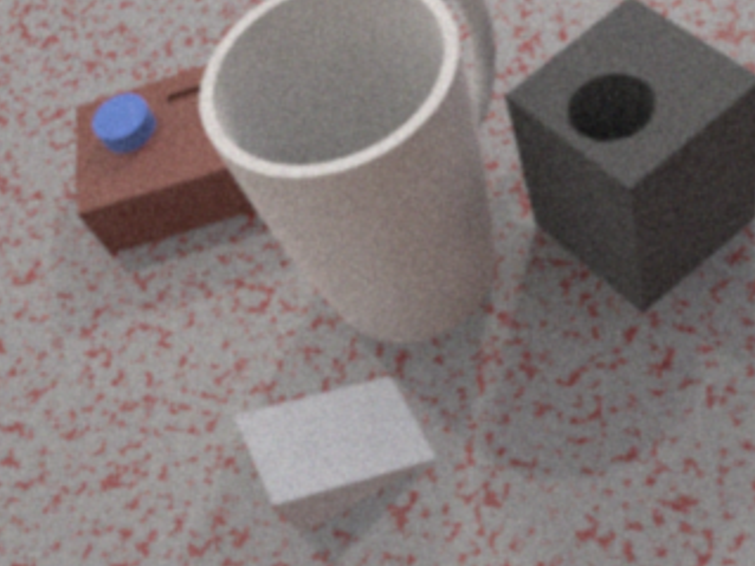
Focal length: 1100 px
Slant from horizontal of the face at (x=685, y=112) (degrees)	0
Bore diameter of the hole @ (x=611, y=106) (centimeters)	3.1
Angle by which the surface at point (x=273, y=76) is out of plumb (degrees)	2
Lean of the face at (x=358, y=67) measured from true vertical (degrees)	3
